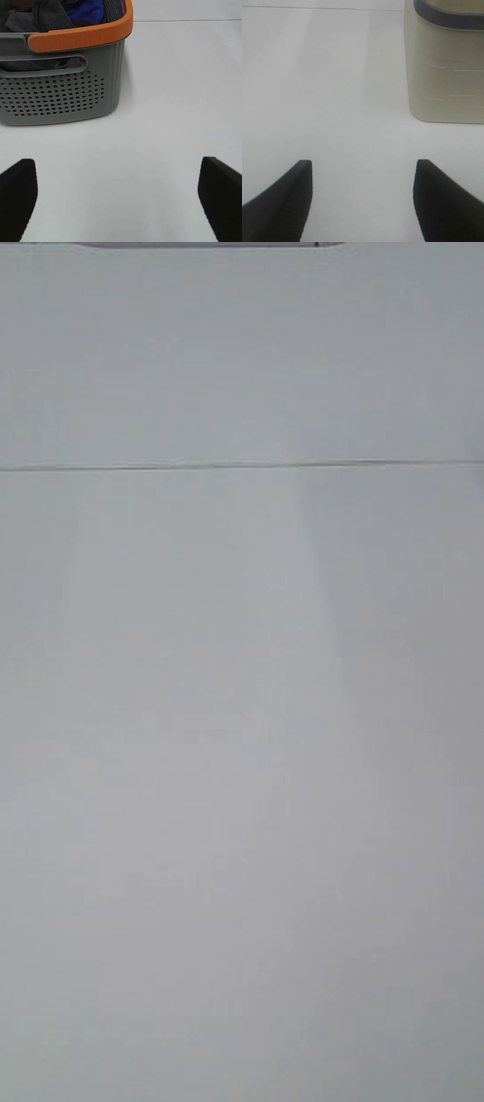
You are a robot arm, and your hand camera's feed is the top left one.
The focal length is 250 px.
### I'm aiming for the towel at pixel 32,19: left or right from here?
A) left
B) right
A

### Check whether the grey basket at pixel 58,95 sits less than 25 inches away from the jaw tips.
A) No
B) Yes
B

### how far ahead along the gripper direction is the towel at pixel 32,19
A) 16 inches
B) 25 inches
A

### Say whether I should move up or down, in my camera's view, to point at the towel at pixel 32,19.
A) up
B) down
A

